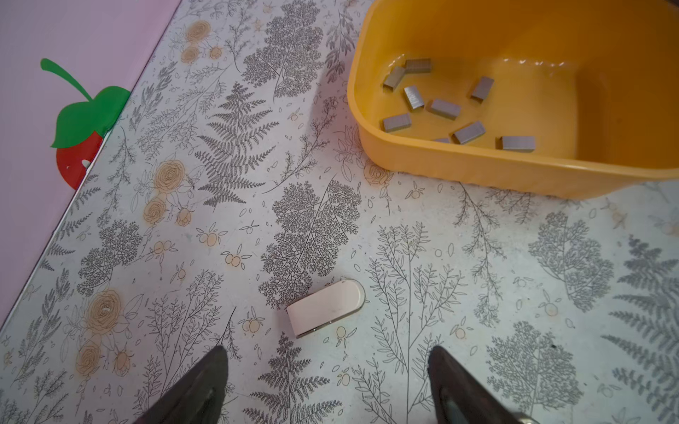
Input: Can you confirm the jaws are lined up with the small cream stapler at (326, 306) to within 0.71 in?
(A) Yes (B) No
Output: (B)
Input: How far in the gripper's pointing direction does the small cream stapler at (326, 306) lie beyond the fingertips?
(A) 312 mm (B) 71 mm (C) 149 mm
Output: (B)
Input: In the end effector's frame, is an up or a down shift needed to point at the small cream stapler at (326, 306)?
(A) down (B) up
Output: (A)
